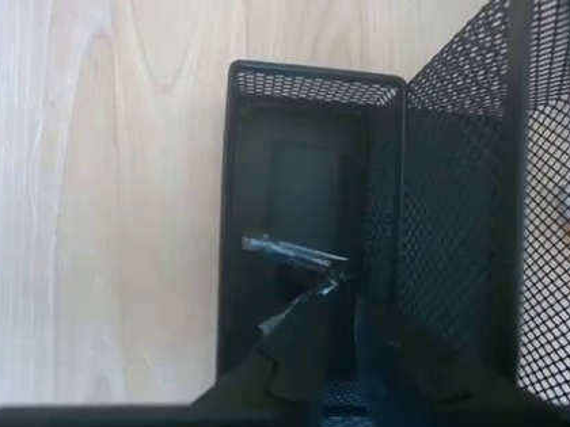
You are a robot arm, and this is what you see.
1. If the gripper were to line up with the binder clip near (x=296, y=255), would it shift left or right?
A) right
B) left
B
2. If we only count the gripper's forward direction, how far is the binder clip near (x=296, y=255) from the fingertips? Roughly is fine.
2 inches.
